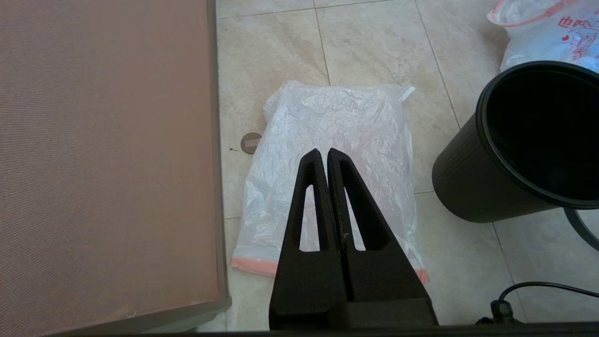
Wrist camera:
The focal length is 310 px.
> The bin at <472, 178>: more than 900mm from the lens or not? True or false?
False.
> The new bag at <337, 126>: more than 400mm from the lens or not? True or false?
True.
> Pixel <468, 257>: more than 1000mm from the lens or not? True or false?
False.
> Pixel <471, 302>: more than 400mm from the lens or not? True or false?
True.
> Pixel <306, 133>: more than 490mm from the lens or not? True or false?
True.
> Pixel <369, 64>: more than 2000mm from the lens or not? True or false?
False.
